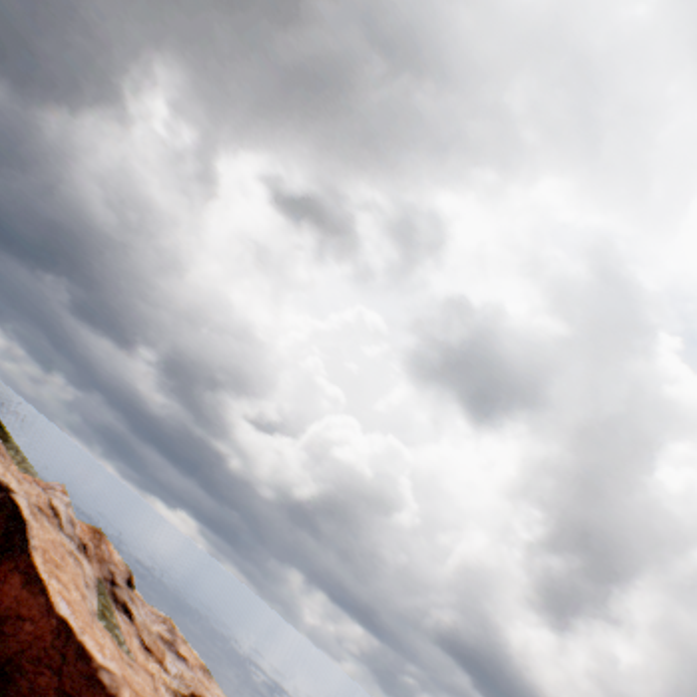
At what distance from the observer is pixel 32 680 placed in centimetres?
3503

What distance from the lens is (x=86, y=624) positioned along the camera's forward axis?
38.3 m

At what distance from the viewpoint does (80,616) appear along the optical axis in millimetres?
38381

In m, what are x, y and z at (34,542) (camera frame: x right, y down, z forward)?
(-17.26, 10.70, 37.40)

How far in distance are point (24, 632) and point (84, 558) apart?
15.8 meters

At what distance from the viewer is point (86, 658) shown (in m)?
36.8

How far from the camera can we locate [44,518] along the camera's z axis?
1830 inches

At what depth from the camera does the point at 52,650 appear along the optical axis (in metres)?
35.6

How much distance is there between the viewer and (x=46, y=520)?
46.6m

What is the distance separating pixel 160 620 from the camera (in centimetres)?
5682

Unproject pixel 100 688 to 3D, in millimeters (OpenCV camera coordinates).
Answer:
(-13305, 18402, 36752)

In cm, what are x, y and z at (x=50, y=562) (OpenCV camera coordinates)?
(-1765, 1273, 4032)

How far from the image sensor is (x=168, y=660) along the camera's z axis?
54480 mm
